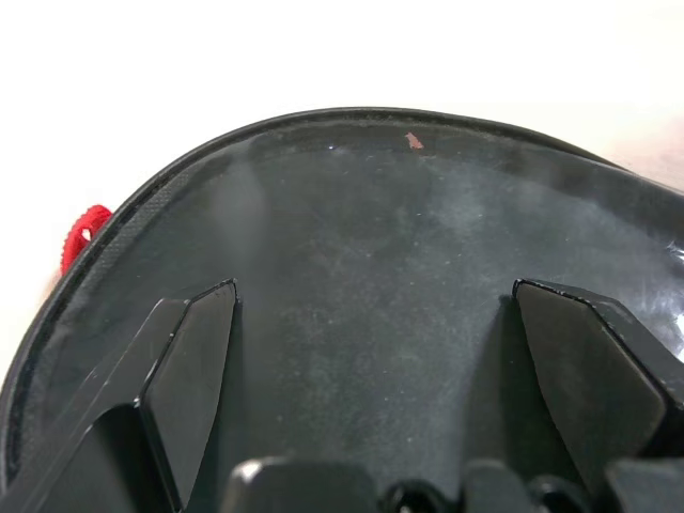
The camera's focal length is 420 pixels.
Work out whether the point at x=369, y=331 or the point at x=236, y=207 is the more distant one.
point at x=236, y=207
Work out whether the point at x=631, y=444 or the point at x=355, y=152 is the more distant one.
point at x=355, y=152
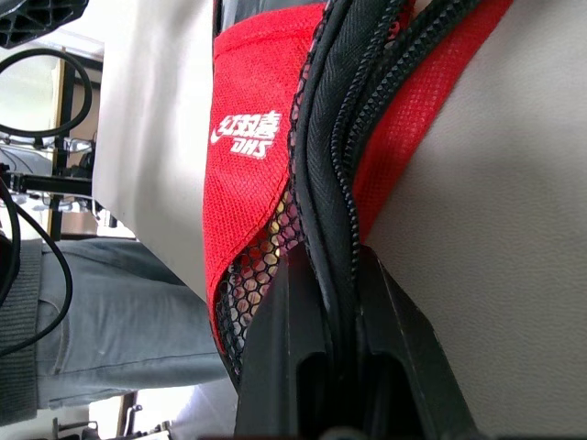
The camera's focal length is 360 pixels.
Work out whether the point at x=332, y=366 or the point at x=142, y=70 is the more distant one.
point at x=142, y=70
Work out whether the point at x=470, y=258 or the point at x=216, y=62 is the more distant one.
point at x=216, y=62
